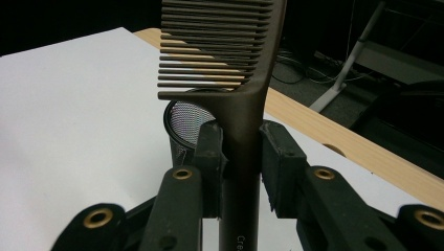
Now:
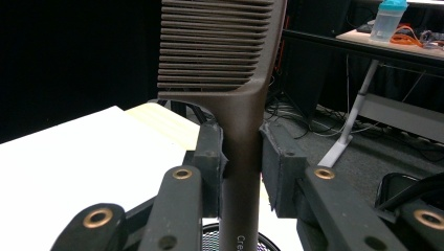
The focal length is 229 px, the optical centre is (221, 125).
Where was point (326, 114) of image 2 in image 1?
[324, 62]
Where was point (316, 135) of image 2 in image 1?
[312, 81]
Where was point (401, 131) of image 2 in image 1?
[394, 82]
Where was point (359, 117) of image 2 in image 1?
[355, 65]
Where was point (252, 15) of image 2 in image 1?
moved
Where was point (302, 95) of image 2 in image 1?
[302, 40]
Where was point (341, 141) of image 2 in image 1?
[335, 88]
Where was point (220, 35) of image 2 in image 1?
moved
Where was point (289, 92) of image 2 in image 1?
[290, 37]
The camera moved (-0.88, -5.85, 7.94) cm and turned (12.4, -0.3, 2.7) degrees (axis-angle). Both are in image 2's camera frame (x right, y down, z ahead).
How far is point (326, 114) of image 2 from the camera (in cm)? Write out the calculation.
Same point in image 1: (324, 62)
Lens distortion: small
With the camera's turn undone = (324, 62) rotated by (-12.4, 0.3, -2.7) degrees = (320, 108)
Disparity in x = 320 - 326 = -6 px, too small to triangulate
Depth: about 184.9 cm
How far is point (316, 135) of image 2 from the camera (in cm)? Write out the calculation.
Same point in image 1: (312, 81)
Lens distortion: small
With the camera's turn undone = (312, 81) rotated by (-12.4, 0.3, -2.7) degrees = (311, 127)
Disparity in y = 127 - 135 = -8 px, too small to triangulate
Depth: about 162.6 cm
